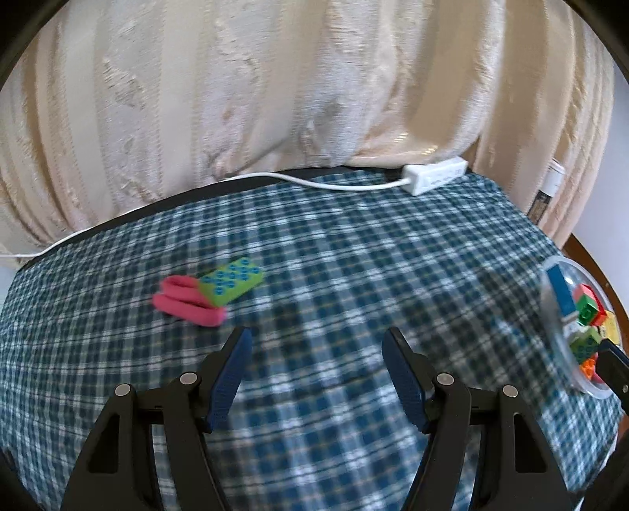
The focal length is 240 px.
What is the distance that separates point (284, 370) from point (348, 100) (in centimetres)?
31.9

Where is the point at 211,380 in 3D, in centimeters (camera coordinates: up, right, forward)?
(-4.0, -3.7, 7.3)

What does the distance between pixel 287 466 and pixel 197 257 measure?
237 millimetres

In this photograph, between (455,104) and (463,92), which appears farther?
(455,104)

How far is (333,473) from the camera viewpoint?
0.122 metres

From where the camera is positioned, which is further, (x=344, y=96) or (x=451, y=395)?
(x=344, y=96)

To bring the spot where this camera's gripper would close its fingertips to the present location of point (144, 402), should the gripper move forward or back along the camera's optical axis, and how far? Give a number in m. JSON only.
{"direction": "back", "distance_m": 0.071}

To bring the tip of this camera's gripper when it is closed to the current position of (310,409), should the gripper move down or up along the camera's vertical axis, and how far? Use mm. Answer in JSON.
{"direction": "down", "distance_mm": 72}

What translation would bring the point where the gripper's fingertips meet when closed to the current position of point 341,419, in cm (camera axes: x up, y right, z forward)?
(-7.8, 1.9, 2.1)

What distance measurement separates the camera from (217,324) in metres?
0.198

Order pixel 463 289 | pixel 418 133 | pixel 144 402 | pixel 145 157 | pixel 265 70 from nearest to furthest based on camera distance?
pixel 144 402 < pixel 463 289 < pixel 265 70 < pixel 145 157 < pixel 418 133

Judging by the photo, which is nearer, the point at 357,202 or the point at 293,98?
the point at 293,98

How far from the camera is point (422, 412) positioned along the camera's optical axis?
6.3 cm

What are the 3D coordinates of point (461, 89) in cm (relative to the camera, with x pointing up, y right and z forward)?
(26.9, 22.3, 24.5)

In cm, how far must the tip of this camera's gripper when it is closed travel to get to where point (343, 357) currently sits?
7.2

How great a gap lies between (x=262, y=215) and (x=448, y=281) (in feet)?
0.810

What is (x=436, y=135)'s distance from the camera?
31.5cm

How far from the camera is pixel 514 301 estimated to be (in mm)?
214

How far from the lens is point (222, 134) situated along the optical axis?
0.306 metres

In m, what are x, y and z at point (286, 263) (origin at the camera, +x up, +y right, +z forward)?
(0.003, -0.031, 0.257)

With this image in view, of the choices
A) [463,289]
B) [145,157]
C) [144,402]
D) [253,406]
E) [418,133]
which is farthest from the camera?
[418,133]

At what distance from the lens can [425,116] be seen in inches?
12.76

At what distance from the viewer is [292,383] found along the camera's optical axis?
0.172 meters

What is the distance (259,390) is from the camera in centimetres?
16.6

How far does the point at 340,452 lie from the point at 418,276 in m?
0.189

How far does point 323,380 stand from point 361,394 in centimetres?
3.1

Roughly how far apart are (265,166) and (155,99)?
0.723 feet
